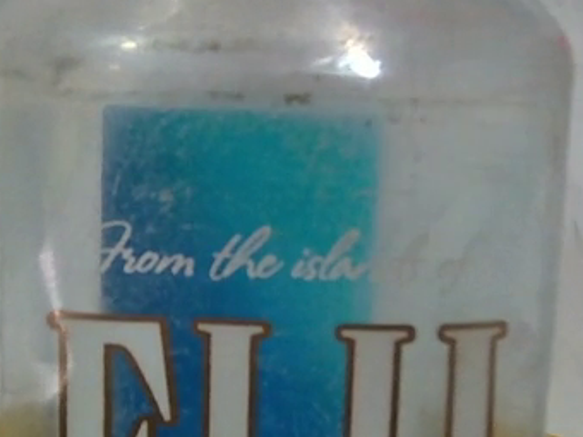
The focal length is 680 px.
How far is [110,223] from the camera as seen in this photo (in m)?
0.055

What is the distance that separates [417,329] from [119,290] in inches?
0.99

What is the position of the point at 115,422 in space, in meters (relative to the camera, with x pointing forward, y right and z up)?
(0.056, -0.015, -0.017)

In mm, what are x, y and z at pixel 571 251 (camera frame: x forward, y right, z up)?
(126, 50, -6)

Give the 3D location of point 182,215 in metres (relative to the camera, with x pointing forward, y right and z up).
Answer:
(0.055, -0.009, 0.000)

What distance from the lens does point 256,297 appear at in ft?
0.182

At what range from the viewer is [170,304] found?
5.5cm

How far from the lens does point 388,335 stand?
57 mm

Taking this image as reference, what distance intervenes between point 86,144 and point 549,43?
0.091 m

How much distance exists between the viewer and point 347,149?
0.057 meters

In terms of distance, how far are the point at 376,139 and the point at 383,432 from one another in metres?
0.024

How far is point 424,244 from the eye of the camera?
0.059 meters

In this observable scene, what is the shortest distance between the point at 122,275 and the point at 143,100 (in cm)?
1.5

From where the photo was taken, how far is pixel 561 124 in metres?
0.119

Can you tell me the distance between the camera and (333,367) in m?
0.057

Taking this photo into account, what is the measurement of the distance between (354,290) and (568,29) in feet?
0.288

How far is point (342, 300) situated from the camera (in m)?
0.057
